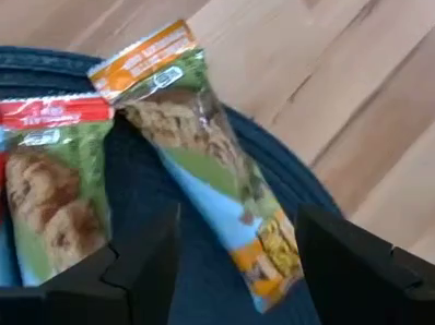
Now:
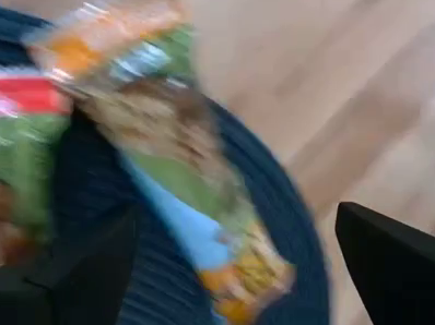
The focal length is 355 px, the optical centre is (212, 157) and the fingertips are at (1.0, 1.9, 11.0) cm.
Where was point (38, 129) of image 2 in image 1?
[97, 133]
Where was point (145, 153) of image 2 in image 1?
[176, 147]
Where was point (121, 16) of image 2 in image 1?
[152, 47]
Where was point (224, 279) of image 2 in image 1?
[256, 259]
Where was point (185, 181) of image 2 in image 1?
[211, 170]
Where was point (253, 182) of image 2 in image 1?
[275, 175]
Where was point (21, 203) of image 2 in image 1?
[86, 185]
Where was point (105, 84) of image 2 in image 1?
[142, 97]
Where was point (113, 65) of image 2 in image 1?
[147, 84]
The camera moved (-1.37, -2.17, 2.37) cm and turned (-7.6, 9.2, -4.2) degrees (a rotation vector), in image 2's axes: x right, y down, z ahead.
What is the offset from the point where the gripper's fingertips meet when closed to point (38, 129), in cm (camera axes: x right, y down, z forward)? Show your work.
In image 1: (97, 133)
Lens distortion: small
Without the rotation = (97, 133) rotated by (7.6, -9.2, 4.2) degrees = (31, 70)
Parallax in y = 70 - 129 = -59 px
Pixels from centre = 70 - 157 = -87 px
Depth = (focal length * move down - pixels from centre * move ahead) / parallax = (355 * (-2.17) - (-87) * 2.37) / (-59) = (-770.35 - (-206.19)) / (-59) = -564.16 / (-59) = 9.6 cm
Right of the camera = (x - centre x) * depth / focal length = (38 - 212) * 9.6 / 355 = -4.7 cm
Down from the camera = (y - centre y) * depth / focal length = (129 - 157) * 9.6 / 355 = -0.8 cm
Offset = (right, down, depth) - fingertips = (-4.7, -0.8, 9.6) - (1.0, 1.9, 11.0) = (-5.7, -2.7, -1.4) cm
Would closing now pinch that exact spot? no
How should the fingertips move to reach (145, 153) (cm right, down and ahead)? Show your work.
In image 1: (176, 147)
Lens distortion: small
Without the rotation = (176, 147) rotated by (7.6, -9.2, 4.2) degrees = (119, 93)
Parallax in y = 93 - 153 = -60 px
Pixels from centre = 93 - 157 = -64 px
Depth = (focal length * move down - pixels from centre * move ahead) / parallax = (355 * (-2.17) - (-64) * 2.37) / (-60) = (-770.35 - (-151.68)) / (-60) = -618.67 / (-60) = 10.3 cm
Right of the camera = (x - centre x) * depth / focal length = (145 - 212) * 10.3 / 355 = -1.9 cm
Down from the camera = (y - centre y) * depth / focal length = (153 - 157) * 10.3 / 355 = -0.1 cm
Offset = (right, down, depth) - fingertips = (-1.9, -0.1, 10.3) - (1.0, 1.9, 11.0) = (-2.9, -2.0, -0.7) cm
Would closing now pinch that exact spot? no
